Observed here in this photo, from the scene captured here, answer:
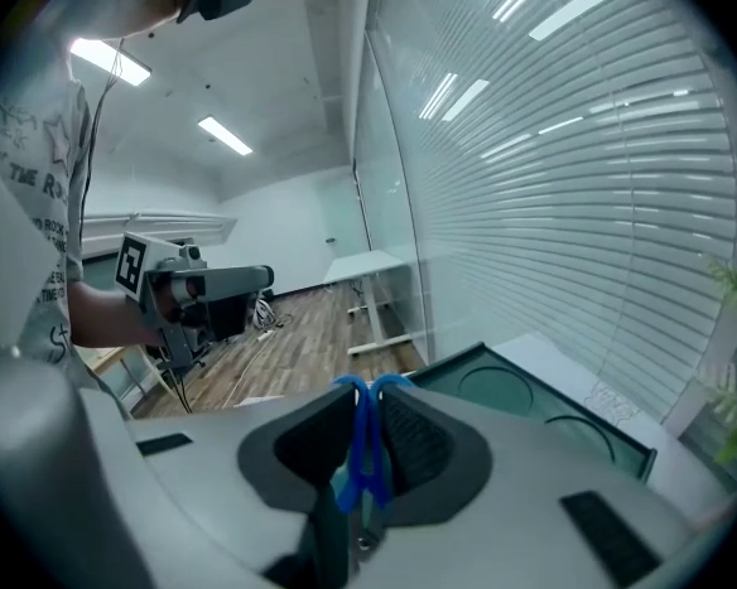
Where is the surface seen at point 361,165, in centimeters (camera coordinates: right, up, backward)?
(-10.0, 177.1, -231.0)

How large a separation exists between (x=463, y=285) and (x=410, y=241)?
54.6 cm

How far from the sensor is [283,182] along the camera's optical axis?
3541 mm

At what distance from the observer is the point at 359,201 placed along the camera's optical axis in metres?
3.78

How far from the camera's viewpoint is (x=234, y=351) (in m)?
2.22

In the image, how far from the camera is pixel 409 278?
4.528ft

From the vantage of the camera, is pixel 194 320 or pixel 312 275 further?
pixel 312 275

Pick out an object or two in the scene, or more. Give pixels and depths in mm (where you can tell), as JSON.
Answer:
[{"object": "blue handles", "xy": [366, 439]}, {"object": "container", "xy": [534, 389], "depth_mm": 155}]

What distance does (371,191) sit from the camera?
79.64 inches

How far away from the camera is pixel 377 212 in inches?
76.69

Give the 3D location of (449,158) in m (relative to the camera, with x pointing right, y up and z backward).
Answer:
(0.266, 0.446, -0.512)

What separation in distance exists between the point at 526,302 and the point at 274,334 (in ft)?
9.04

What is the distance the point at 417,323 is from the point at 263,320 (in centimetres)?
248.8

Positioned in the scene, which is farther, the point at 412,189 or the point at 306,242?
the point at 306,242

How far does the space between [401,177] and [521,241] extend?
32.60 inches

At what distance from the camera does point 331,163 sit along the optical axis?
349.8cm

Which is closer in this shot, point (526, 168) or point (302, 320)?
point (526, 168)

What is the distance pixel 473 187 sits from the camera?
1.502 feet
